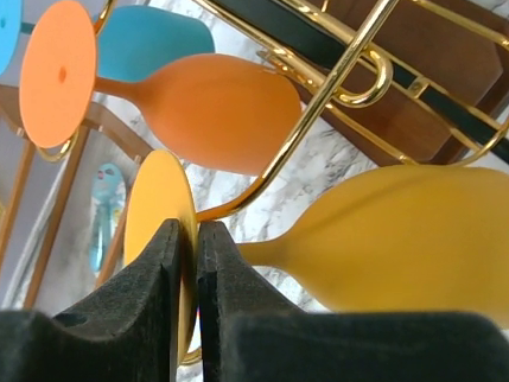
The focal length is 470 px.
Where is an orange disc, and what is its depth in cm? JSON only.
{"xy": [58, 75], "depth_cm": 22.9}
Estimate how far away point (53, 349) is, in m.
0.033
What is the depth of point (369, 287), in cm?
16.6
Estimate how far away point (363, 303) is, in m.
0.168
